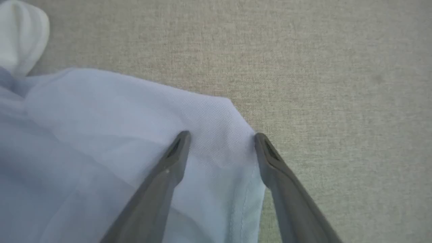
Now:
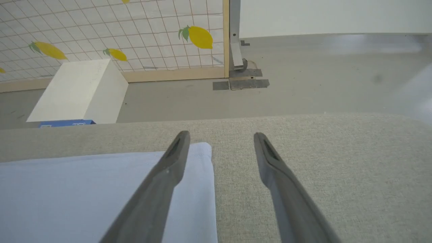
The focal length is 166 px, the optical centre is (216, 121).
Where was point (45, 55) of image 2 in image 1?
out of view
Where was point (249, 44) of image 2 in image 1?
out of view
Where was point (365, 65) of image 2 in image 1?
out of view
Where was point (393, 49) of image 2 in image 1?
out of view
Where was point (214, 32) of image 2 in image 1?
out of view
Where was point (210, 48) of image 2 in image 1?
out of view
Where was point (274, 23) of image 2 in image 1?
out of view
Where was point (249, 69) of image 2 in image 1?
out of view
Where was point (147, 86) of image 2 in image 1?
out of view
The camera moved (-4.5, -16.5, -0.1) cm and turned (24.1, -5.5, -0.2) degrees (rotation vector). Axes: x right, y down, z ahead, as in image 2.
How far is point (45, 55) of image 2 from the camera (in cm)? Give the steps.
In image 1: out of view, so can't triangulate
Depth: about 64.3 cm
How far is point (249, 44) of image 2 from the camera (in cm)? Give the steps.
In image 1: out of view, so can't triangulate
Depth: about 90.8 cm
